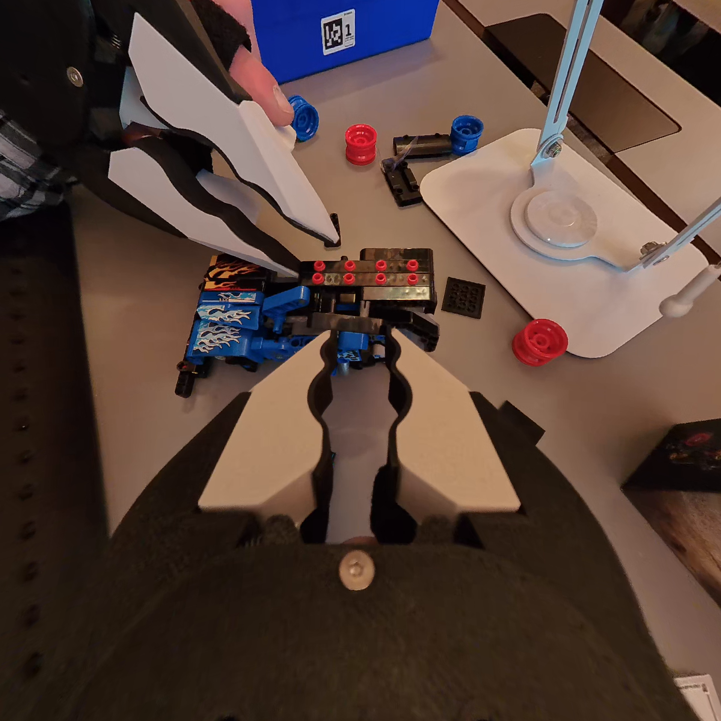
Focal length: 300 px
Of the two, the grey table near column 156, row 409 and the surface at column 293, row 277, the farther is the grey table near column 156, row 409.
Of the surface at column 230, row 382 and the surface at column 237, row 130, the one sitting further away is the surface at column 230, row 382.
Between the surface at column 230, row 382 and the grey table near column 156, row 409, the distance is 2.1 inches.
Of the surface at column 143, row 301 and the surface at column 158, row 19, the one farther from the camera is the surface at column 143, row 301.
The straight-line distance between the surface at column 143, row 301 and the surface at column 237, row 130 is 7.4 inches.
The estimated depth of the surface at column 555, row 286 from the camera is 9.9 inches.
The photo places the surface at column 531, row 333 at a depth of 9.0 inches.
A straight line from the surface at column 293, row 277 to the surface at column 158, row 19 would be 4.2 inches long.
